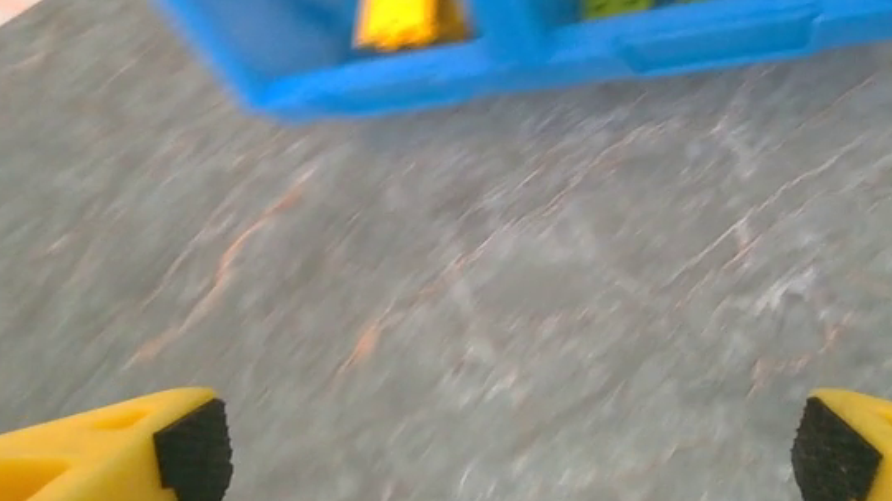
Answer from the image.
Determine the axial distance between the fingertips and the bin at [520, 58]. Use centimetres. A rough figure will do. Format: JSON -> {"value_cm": 19}
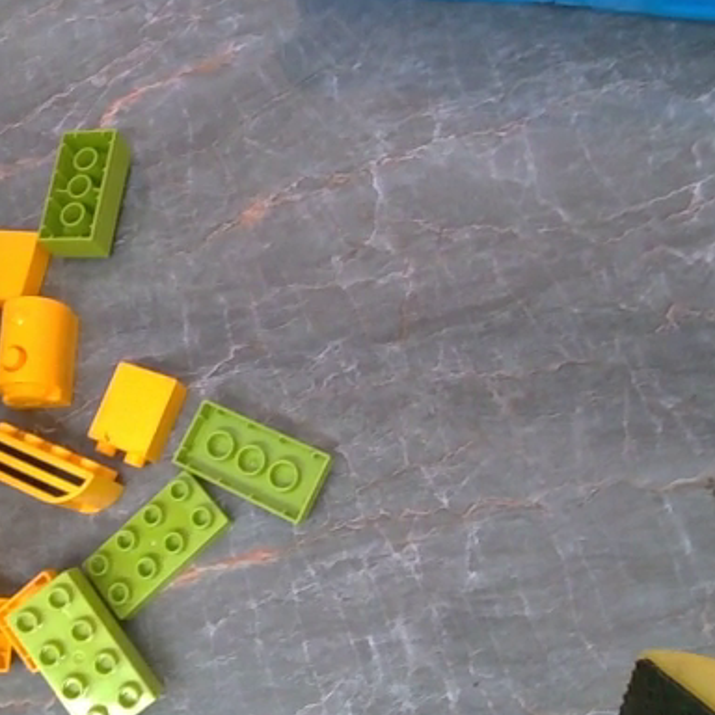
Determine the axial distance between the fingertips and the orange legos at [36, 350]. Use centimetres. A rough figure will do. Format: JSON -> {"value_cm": 25}
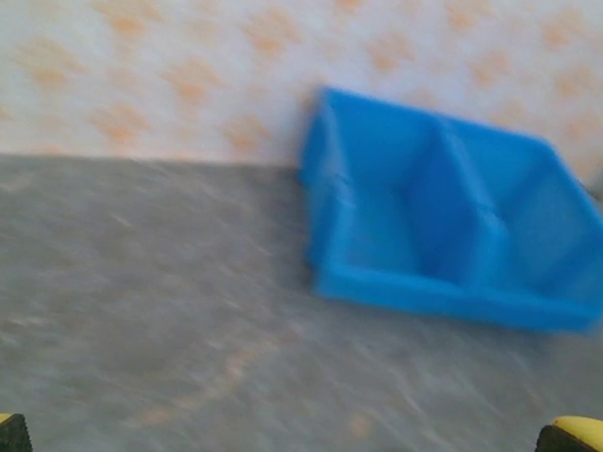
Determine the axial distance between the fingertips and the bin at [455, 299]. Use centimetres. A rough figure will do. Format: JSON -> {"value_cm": 36}
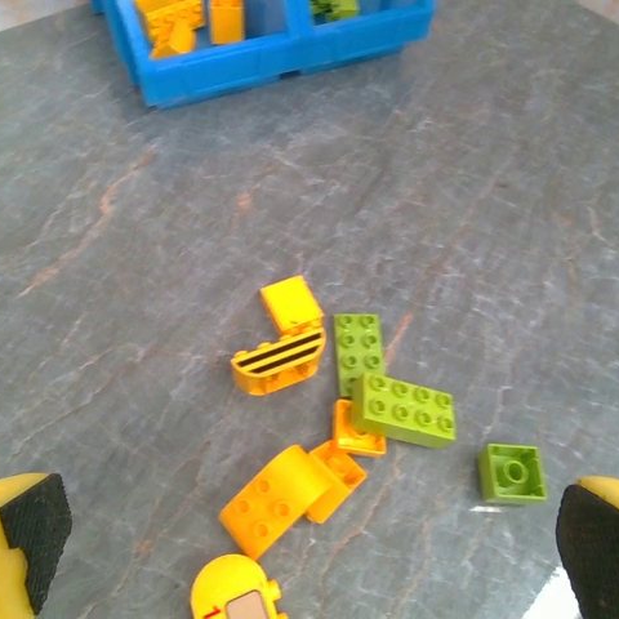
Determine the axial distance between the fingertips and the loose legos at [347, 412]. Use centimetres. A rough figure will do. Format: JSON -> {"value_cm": 20}
